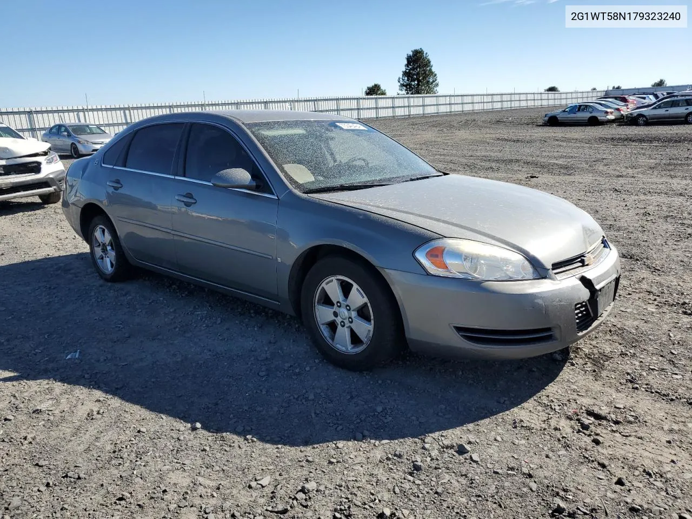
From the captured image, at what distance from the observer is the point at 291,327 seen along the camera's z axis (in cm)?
464

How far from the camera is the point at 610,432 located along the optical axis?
3.09m

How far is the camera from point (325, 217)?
12.5 feet

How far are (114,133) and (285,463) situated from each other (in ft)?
103

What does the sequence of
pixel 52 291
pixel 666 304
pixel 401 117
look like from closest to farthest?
pixel 666 304 → pixel 52 291 → pixel 401 117

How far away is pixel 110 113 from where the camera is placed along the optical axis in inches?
1266

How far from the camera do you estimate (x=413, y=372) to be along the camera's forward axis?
3832mm

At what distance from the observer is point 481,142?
73.1 ft

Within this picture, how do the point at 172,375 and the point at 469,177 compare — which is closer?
the point at 172,375

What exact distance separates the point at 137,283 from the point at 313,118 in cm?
252

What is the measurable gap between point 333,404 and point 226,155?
2.20 m

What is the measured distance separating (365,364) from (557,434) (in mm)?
1218

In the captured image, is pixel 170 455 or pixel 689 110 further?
pixel 689 110

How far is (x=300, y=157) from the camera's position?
4.44m

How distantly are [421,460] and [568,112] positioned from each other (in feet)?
108

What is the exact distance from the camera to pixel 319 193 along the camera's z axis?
411 cm

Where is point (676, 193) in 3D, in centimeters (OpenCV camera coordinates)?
(576, -114, 1013)

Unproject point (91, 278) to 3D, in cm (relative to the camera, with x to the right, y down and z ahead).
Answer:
(-272, 20, 621)

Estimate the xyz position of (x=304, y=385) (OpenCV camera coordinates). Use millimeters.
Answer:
(-265, 806, 3730)

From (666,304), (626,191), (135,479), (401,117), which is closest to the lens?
(135,479)

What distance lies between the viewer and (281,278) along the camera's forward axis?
4.09 m

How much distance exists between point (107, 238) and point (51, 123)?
28292 millimetres

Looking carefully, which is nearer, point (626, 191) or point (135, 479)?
point (135, 479)
